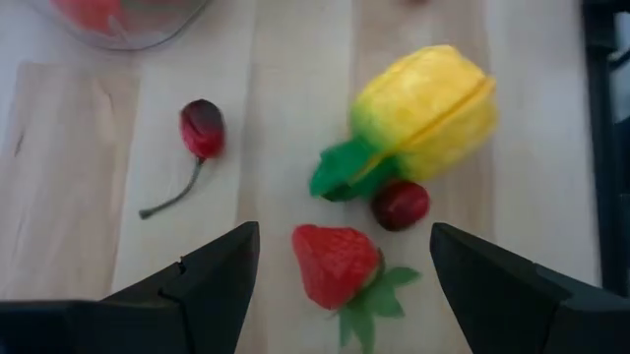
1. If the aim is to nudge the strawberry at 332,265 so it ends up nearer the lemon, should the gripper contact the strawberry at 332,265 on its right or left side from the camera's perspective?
left
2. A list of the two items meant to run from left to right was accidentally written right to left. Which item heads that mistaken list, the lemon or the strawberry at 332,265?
the lemon
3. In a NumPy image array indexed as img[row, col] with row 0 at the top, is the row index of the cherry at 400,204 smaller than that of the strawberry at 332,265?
yes
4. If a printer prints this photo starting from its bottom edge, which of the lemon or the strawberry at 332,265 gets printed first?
the strawberry
